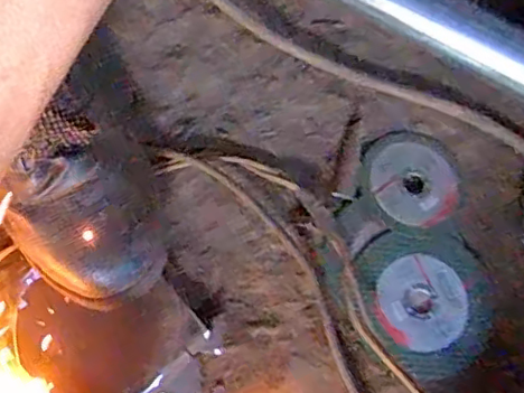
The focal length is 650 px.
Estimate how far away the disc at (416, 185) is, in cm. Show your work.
Edge pixels: (361, 179), (459, 179)
Real span ≈ 7.5 cm
Apparent span = 459 − 361 = 98 px
Depth = focal length × real span / apparent span = 650 × 7.5 / 98 = 49.7 cm
